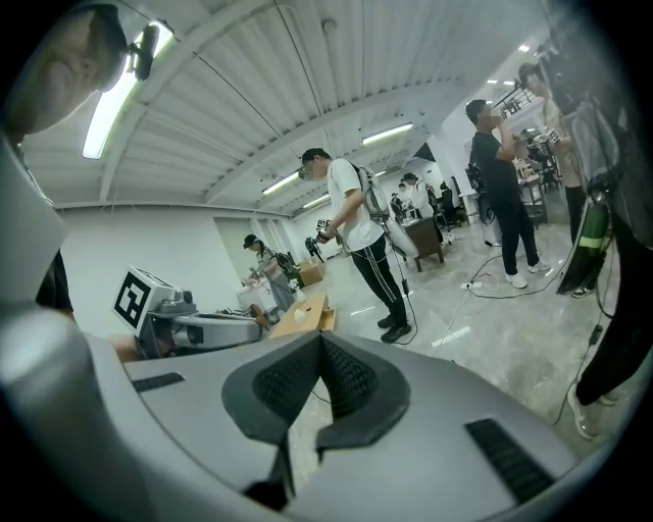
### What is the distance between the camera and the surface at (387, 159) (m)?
4.608 m

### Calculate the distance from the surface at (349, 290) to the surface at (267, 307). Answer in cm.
165.9 cm

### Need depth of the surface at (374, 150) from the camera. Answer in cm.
360.1 cm

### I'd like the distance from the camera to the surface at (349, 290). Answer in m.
2.915 m

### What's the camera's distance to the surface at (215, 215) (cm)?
302.8 cm

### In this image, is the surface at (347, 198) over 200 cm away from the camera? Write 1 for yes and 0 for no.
0

